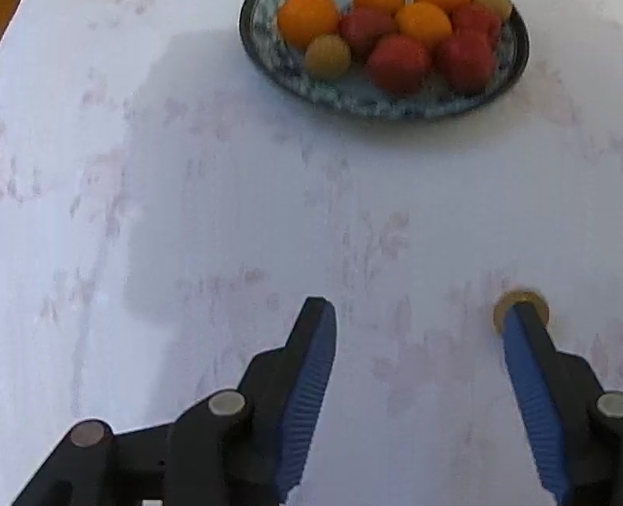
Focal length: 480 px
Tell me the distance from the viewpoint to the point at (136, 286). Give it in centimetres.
20.9
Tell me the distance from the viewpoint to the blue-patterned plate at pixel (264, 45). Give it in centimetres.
25.6
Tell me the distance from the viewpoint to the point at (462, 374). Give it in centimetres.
18.8
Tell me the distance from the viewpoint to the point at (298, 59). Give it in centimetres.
25.9
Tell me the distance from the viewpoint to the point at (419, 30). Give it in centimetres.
23.8
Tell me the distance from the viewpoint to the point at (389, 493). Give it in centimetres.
16.8
